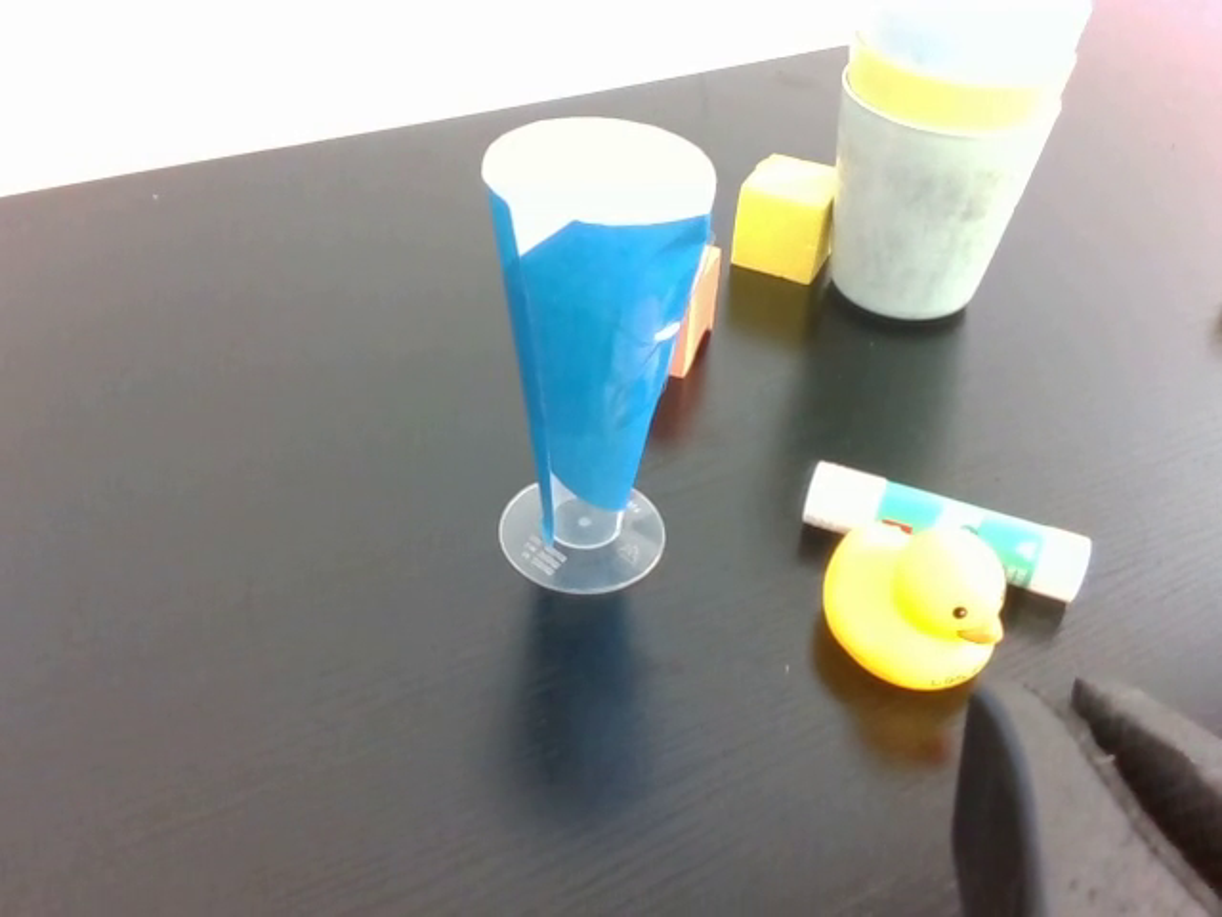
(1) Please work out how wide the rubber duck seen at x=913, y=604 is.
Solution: 4.9 cm.
